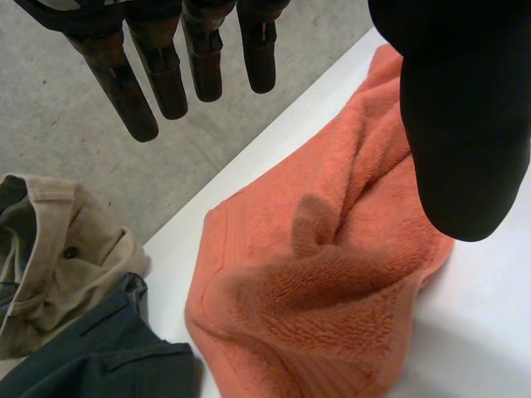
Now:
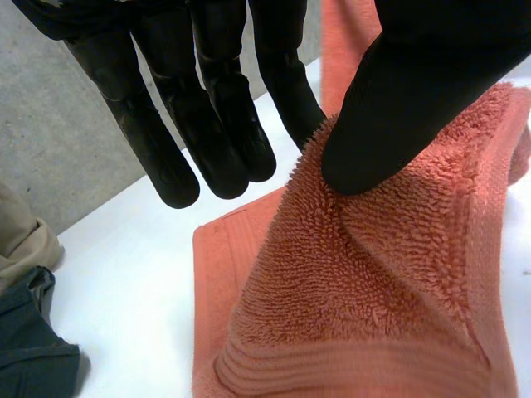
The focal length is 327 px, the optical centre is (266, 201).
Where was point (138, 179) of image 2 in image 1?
[208, 181]
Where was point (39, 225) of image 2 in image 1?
[124, 232]
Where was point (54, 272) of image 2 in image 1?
[145, 278]
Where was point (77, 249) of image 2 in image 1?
[163, 255]
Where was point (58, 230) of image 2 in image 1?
[141, 242]
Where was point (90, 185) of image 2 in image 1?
[164, 193]
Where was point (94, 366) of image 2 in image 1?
[208, 365]
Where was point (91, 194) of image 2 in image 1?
[167, 202]
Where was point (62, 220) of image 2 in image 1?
[143, 231]
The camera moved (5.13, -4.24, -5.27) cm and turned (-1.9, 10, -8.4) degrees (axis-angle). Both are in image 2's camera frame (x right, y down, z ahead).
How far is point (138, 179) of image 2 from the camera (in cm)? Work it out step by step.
In image 1: (208, 181)
Lens distortion: small
Without the rotation = (208, 181) rotated by (1.9, -10, 8.4) degrees = (151, 156)
Shift in y = 156 - 179 = -23 px
Pixels from centre = 156 - 201 = -45 px
Depth = (focal length × move down - pixels from centre × move ahead) / shift = (327 × (-4.24) - (-45) × (-5.27)) / (-23) = (-1386.48 - 237.15) / (-23) = -1623.63 / (-23) = 70.6 cm
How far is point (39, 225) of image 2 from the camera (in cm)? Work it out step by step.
In image 1: (124, 232)
Lens distortion: small
Without the rotation = (124, 232) rotated by (1.9, -10, 8.4) degrees = (48, 196)
Shift in y = 196 - 225 = -29 px
Pixels from centre = 196 - 201 = -5 px
Depth = (focal length × move down - pixels from centre × move ahead) / shift = (327 × (-4.24) - (-5) × (-5.27)) / (-29) = (-1386.48 - 26.35) / (-29) = -1412.83 / (-29) = 48.7 cm
